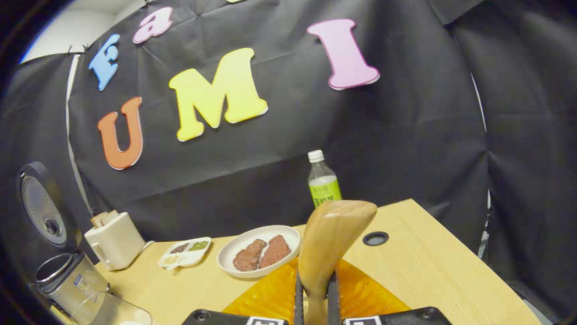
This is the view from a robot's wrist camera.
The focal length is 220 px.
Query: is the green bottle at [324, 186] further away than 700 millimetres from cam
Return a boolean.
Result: false
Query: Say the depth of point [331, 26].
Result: 596 millimetres
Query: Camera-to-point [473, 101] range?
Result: 508 millimetres
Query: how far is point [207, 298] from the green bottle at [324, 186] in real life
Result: 358 millimetres
